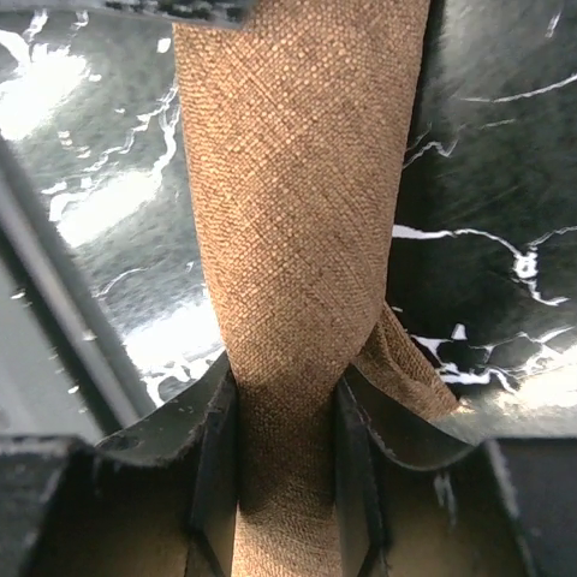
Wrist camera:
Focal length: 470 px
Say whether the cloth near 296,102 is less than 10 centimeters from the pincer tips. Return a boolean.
True
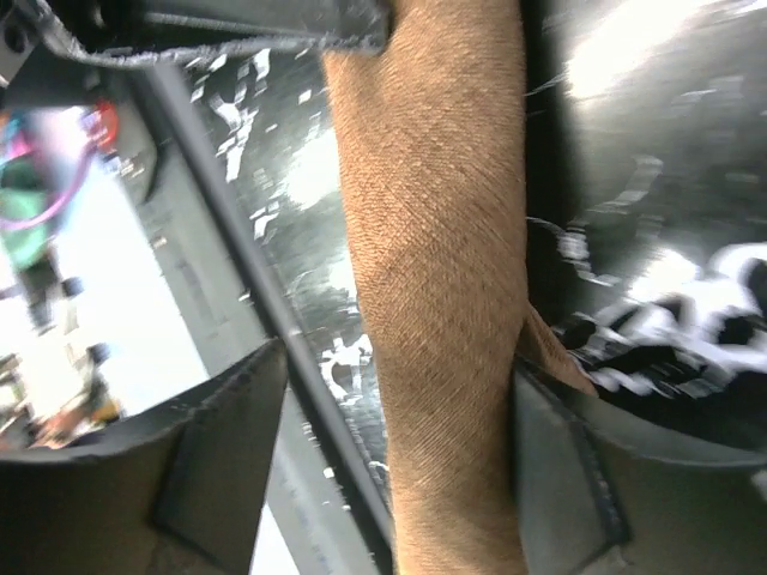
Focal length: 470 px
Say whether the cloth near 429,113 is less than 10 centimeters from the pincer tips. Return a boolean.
True
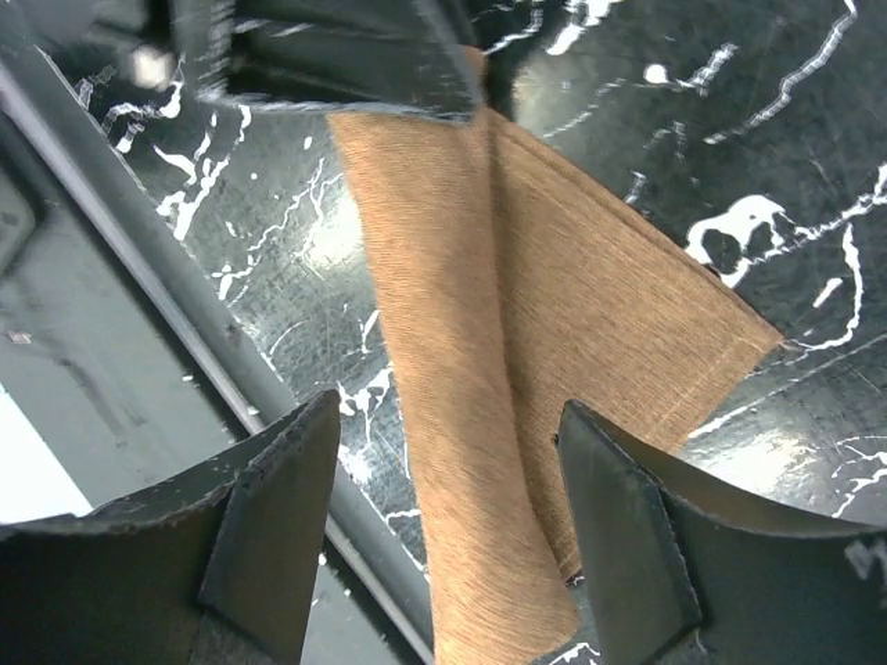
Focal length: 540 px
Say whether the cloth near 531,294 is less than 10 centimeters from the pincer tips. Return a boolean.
True
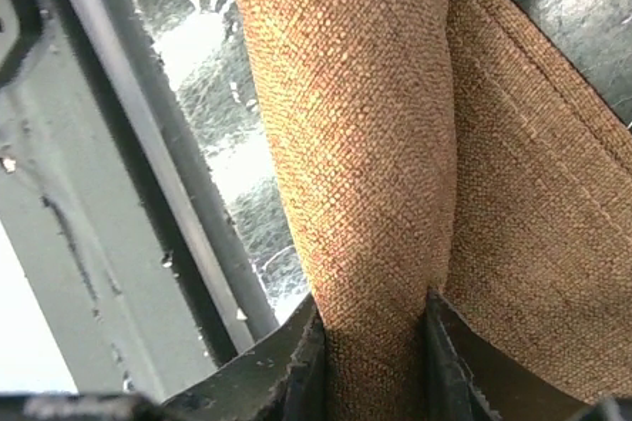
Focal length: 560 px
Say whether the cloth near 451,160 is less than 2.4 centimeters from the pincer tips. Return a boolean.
False
